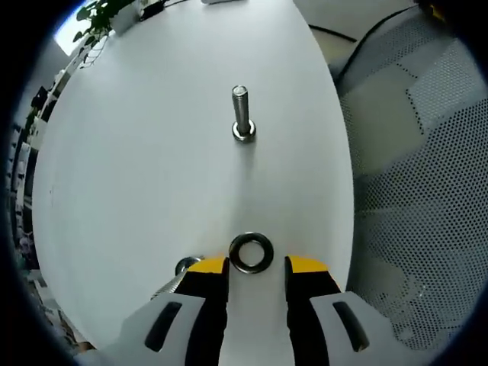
- Tell me if the black washer at [246, 238] is wider than 0.017 m. (yes/no)
- yes
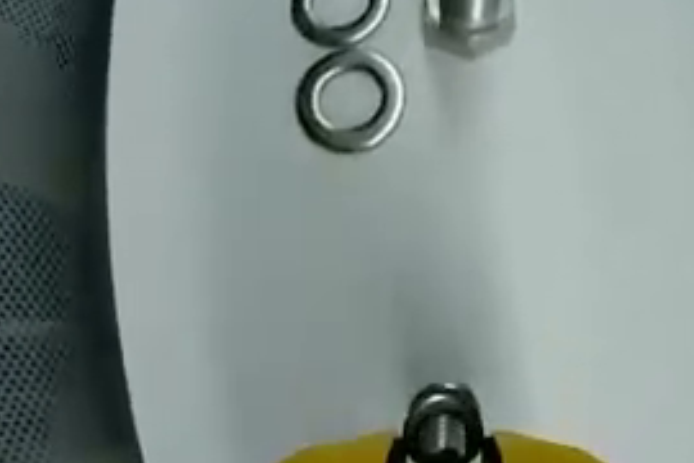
- Tell me if the silver washer at [345, 140] is wider than 0.02 m. (yes/no)
- yes
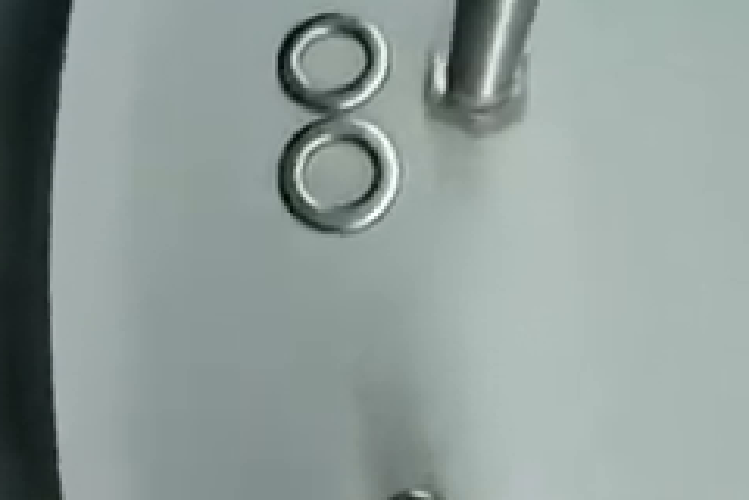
- Tell me if the small washer at [329, 26] is wider than 0.079 m. (yes/no)
- no
